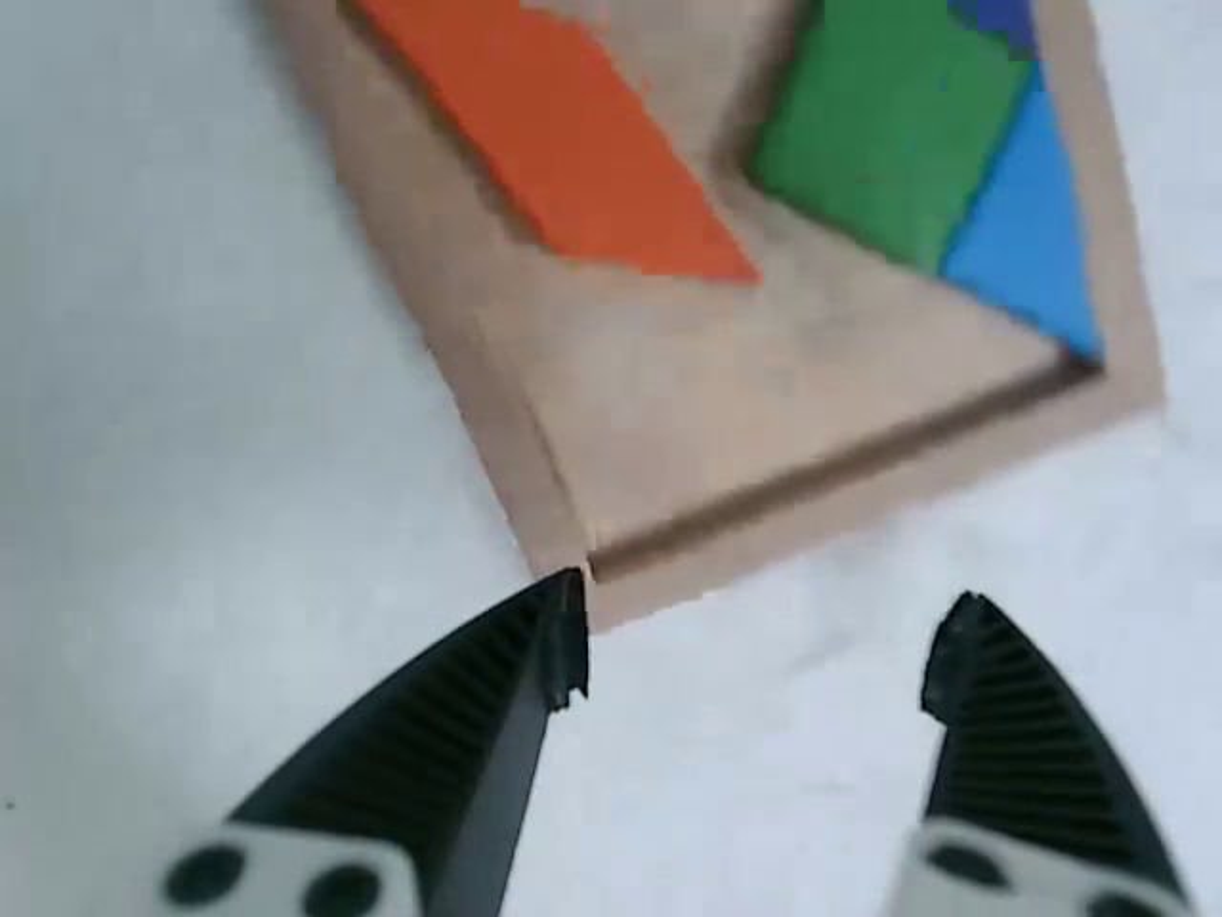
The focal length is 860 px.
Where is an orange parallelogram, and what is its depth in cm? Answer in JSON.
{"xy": [524, 81], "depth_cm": 13.6}
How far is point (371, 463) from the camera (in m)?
0.153
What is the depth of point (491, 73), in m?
0.135
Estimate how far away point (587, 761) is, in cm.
17.6
